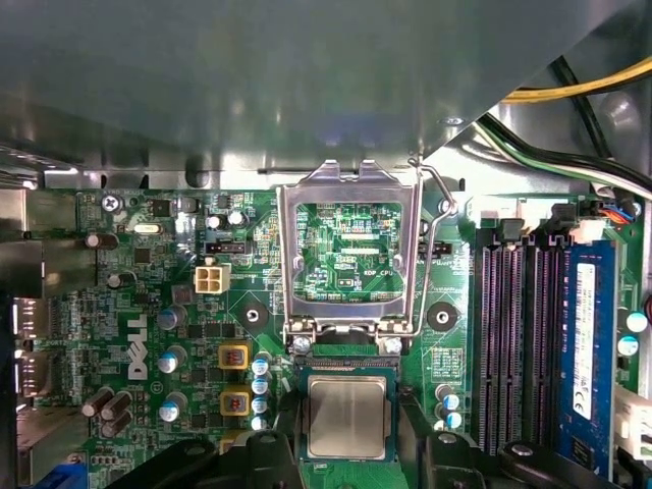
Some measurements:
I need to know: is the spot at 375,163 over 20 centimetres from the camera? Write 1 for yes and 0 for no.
0
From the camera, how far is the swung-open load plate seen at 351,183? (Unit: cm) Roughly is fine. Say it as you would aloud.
Thirteen centimetres
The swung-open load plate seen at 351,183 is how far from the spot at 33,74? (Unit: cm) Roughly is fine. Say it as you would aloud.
Nine centimetres
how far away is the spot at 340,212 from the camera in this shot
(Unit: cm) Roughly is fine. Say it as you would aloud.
Sixteen centimetres
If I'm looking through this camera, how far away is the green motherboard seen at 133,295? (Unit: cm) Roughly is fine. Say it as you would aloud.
Sixteen centimetres
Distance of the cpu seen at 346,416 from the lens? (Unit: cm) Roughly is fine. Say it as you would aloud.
Fifteen centimetres
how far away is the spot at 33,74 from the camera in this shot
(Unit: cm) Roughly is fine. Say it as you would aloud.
Seven centimetres
